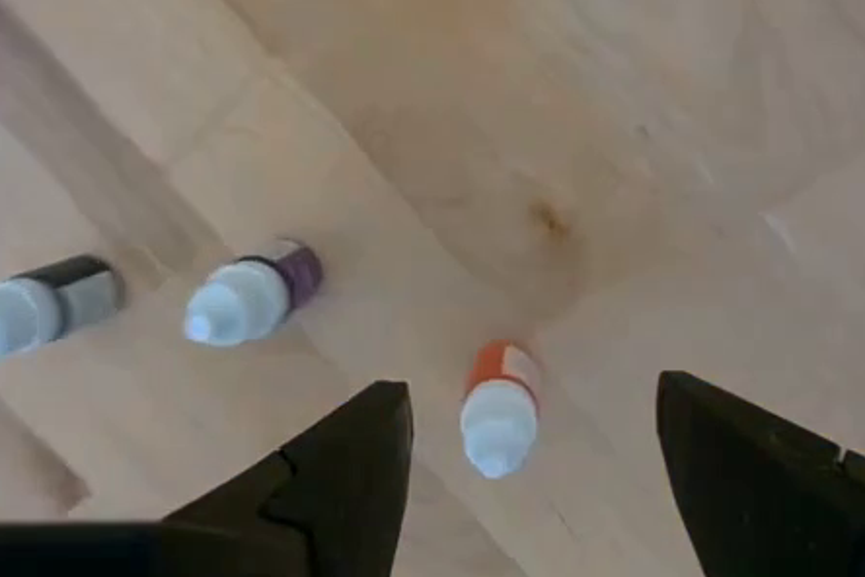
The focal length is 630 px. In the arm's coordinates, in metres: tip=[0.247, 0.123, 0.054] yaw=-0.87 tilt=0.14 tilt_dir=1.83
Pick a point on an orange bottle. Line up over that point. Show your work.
Orange bottle: pixel (499, 408)
Spot straight below the gripper: (546, 293)
Offset right in the image ≈ -0.008 m
Offset up in the image ≈ -0.013 m
Image right, in the arm's axes = (cos(yaw), sin(yaw)) = (cos(-0.87), sin(-0.87)) = (0.645, -0.764)
Image up, in the arm's axes = (-sin(yaw), cos(yaw)) = (0.764, 0.645)
Move = offset right × image right + offset up × image up = -0.008 × (0.645, -0.764) + (-0.013) × (0.764, 0.645) = (-0.015, -0.002) m
Target = tip + move = (0.247, 0.123) + (-0.015, -0.002) = (0.232, 0.121) m
Distance to move = √((-0.015)² + (-0.002)²) = 0.015 m
Lined up to begin with (within 0.02 m)? 0.015 < 0.02, so yes
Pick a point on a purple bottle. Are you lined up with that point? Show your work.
Purple bottle: pixel (250, 297)
Spot straight below the gripper: (546, 293)
Offset right in the image ≈ -0.062 m
Offset up in the image ≈ 0.009 m
Image right, in the arm's axes = (cos(yaw), sin(yaw)) = (cos(-0.87), sin(-0.87)) = (0.645, -0.764)
Image up, in the arm's axes = (-sin(yaw), cos(yaw)) = (0.764, 0.645)
Move = offset right × image right + offset up × image up = -0.062 × (0.645, -0.764) + 0.009 × (0.764, 0.645) = (-0.033, 0.053) m
Target = tip + move = (0.247, 0.123) + (-0.033, 0.053) = (0.214, 0.176) m
Distance to move = √((-0.033)² + 0.053²) = 0.062 m
Lined up (within 0.02 m)? 0.062 ≥ 0.02, so no
